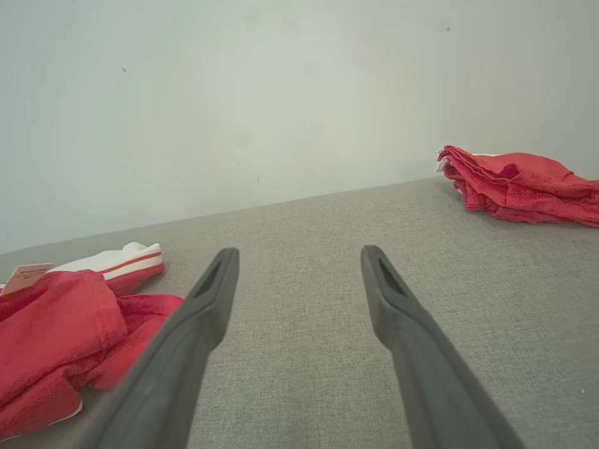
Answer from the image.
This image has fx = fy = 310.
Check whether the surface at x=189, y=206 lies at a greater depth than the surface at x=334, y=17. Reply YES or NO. YES.
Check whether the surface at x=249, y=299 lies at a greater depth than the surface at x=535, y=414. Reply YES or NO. YES.
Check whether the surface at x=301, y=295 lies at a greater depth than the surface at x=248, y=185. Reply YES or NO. NO.
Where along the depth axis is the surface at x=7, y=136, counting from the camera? 631 mm.
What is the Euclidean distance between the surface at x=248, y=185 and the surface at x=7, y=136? 498 mm.
